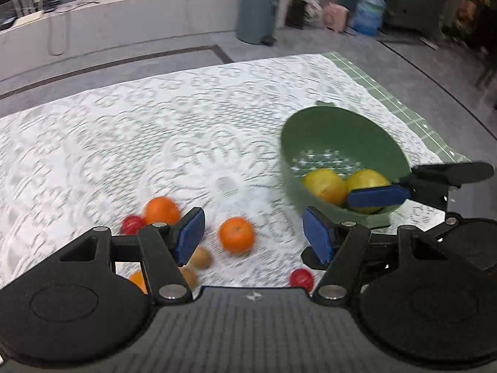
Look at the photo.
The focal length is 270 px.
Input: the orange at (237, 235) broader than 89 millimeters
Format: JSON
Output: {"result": false}
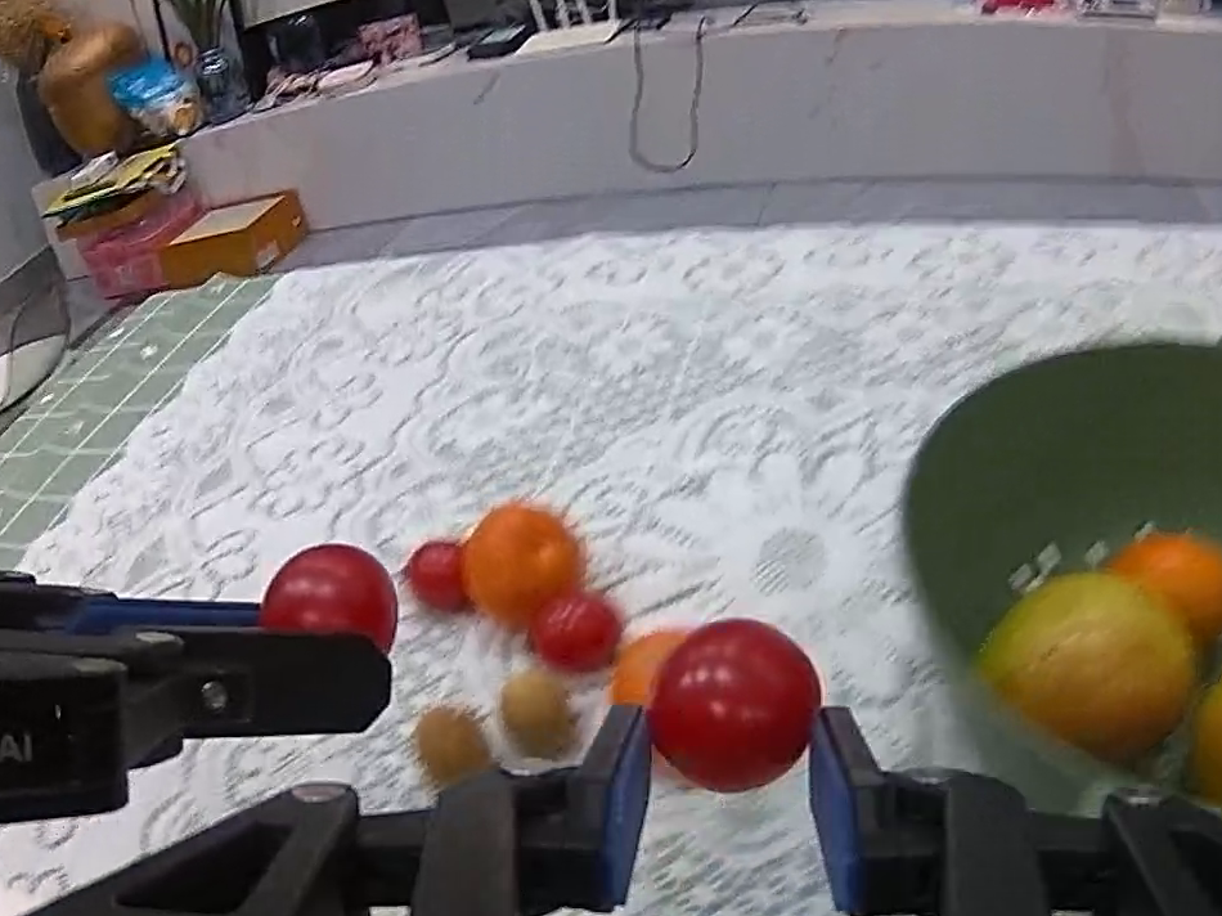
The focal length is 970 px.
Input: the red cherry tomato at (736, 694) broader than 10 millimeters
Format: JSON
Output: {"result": true}
